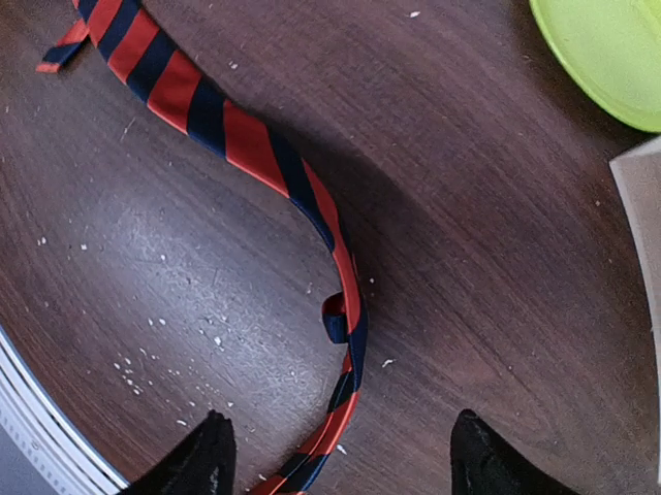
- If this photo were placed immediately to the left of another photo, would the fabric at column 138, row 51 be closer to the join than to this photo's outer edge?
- No
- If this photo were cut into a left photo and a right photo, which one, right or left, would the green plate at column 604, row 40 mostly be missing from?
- Left
